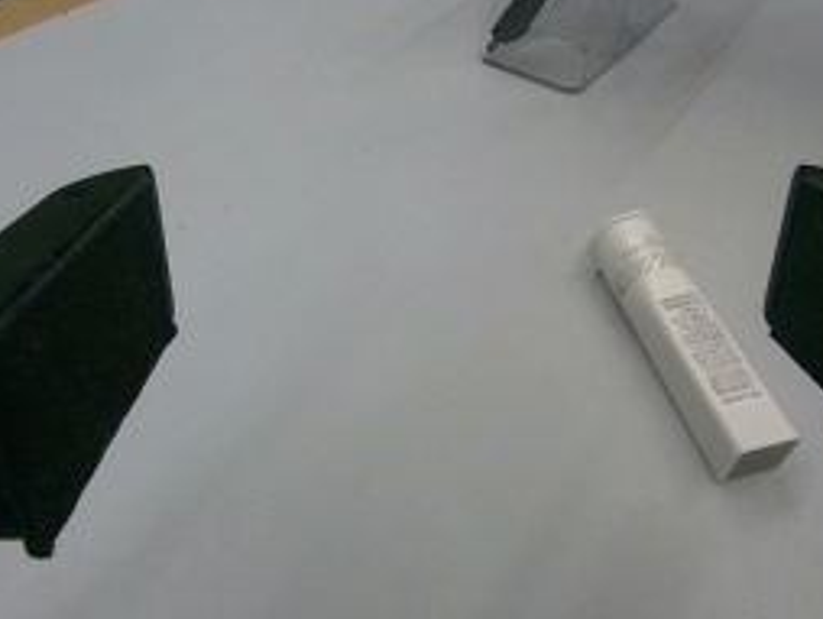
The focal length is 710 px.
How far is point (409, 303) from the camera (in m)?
0.250
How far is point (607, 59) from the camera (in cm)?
35.3
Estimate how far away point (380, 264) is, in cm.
26.4
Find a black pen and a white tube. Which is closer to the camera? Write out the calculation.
Black pen: pixel (516, 21), depth ≈ 34.0 cm
White tube: pixel (724, 403), depth ≈ 19.4 cm
Comparison: 19.4 < 34.0
Answer: white tube
